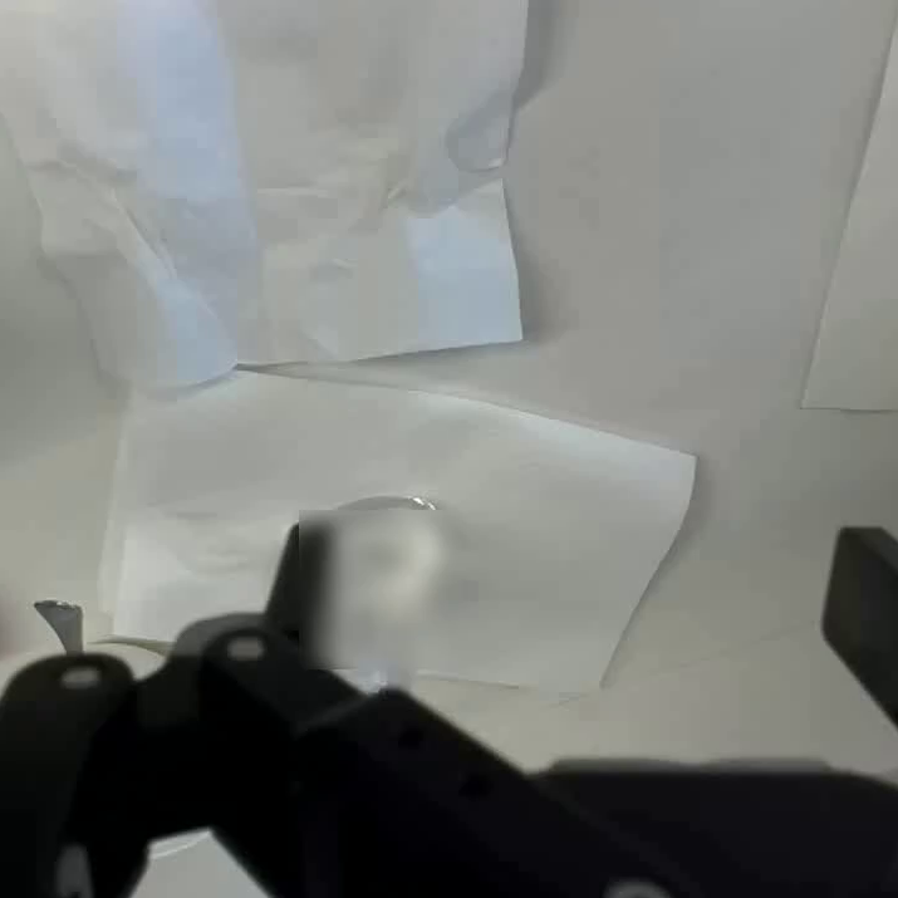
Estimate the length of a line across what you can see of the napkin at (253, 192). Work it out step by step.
Physical size ≈ 20.0 cm
Opposite edges: (34, 192), (503, 192)
Size in pixels = 503 − 34 = 469 px
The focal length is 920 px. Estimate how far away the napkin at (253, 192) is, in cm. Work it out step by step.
Depth = focal length × physical size / size in pixels = 920 × 20.0 / 469 = 39.2 cm
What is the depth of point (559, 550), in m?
0.50
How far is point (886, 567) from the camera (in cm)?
14.1
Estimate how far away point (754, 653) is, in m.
0.55
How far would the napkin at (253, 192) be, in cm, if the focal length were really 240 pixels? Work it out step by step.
Depth = focal length × physical size / size in pixels = 240 × 20.0 / 469 = 10.2 cm
